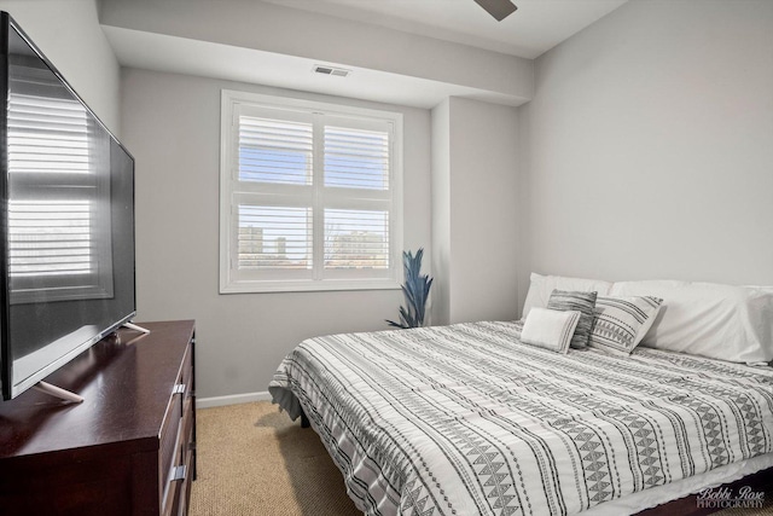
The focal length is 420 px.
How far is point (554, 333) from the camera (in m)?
2.471
